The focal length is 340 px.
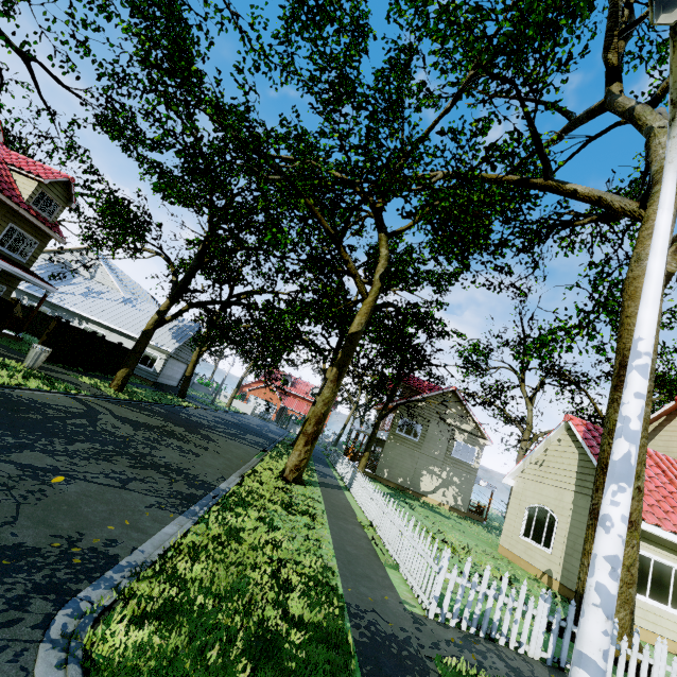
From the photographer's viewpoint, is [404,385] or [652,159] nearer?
[652,159]

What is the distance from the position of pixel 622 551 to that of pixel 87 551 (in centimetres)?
616

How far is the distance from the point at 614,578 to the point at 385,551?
616 cm

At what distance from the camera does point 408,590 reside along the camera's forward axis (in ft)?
22.4

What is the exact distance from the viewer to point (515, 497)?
53.6 feet

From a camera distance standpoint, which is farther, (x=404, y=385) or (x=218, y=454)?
(x=404, y=385)

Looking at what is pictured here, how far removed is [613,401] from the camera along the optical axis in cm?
899

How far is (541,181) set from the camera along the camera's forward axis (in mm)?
13676

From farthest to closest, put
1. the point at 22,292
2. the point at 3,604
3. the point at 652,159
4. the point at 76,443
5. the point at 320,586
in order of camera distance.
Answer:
the point at 22,292, the point at 652,159, the point at 76,443, the point at 320,586, the point at 3,604

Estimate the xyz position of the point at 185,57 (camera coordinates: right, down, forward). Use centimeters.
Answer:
(-558, -1020, 1235)

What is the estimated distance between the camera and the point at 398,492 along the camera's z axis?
970 inches

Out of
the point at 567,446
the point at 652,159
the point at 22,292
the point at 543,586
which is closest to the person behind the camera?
the point at 652,159

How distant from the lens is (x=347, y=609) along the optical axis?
5.12 meters

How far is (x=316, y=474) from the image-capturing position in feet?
56.5

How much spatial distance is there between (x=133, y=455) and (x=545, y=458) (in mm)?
16327

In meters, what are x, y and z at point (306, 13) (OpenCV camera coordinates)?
(-1.17, -11.74, 12.27)

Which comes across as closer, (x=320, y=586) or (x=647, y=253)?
(x=320, y=586)

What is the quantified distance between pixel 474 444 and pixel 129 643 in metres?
29.7

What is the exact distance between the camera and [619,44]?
14.2 meters

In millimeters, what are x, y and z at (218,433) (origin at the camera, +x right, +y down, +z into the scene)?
(-6393, 5046, 18012)

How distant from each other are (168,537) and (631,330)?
11744 millimetres

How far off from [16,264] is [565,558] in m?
28.0

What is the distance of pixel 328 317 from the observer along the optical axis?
62.9ft
